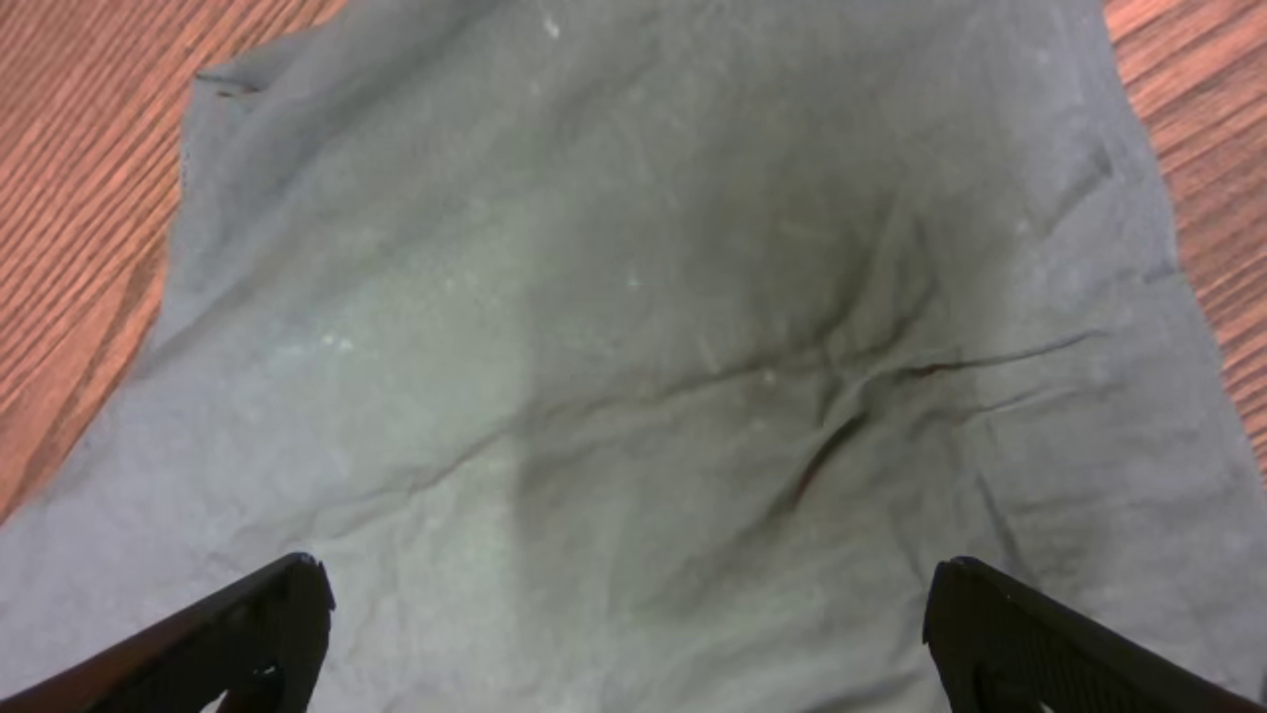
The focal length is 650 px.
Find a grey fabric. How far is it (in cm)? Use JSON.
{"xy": [680, 325], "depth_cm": 17.9}
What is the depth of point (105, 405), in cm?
22.7
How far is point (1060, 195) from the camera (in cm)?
15.4
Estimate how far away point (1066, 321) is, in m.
0.159
